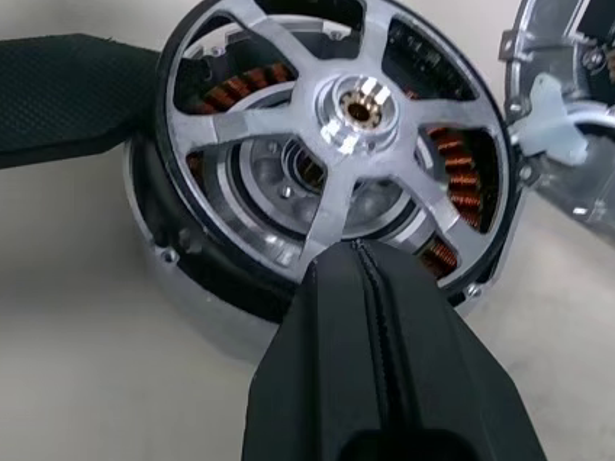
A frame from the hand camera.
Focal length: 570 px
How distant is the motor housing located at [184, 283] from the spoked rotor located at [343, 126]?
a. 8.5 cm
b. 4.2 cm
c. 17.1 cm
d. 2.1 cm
b
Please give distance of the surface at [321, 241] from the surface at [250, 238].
1.4 cm
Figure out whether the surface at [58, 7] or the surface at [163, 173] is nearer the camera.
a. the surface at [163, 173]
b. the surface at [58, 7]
a
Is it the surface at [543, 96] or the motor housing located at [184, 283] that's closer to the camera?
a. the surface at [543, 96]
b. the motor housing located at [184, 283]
b
